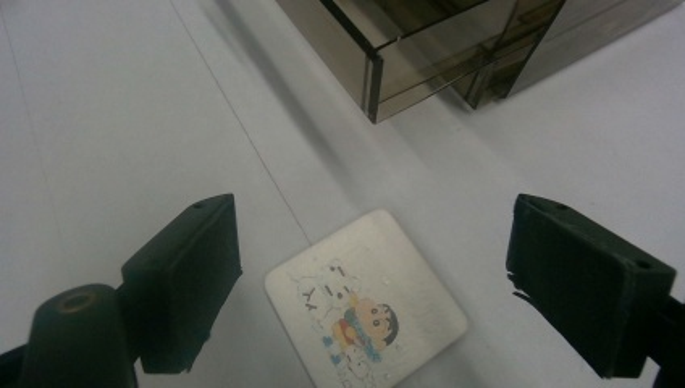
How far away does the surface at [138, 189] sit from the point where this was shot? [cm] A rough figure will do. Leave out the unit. 16
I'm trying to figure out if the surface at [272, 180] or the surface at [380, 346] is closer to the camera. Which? surface at [380, 346]
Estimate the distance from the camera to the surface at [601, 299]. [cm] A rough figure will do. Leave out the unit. 7
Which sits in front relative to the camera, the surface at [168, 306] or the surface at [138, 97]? surface at [168, 306]
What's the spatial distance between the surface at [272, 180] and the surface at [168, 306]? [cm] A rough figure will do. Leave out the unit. 10
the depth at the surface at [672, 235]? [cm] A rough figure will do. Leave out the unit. 14
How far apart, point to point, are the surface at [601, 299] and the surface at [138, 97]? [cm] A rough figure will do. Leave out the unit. 21
